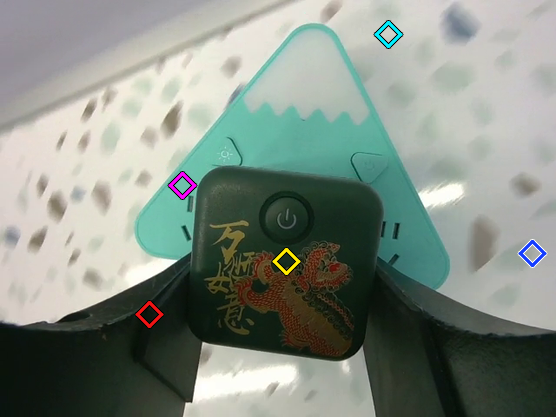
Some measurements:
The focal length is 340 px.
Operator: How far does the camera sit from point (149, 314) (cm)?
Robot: 7.9
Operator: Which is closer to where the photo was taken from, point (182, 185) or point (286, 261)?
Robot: point (286, 261)
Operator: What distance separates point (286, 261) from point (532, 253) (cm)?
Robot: 14.5
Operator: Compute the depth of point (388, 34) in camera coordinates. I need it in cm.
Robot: 19.0
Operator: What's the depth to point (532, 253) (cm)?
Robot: 17.2
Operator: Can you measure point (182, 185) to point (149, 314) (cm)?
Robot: 8.3
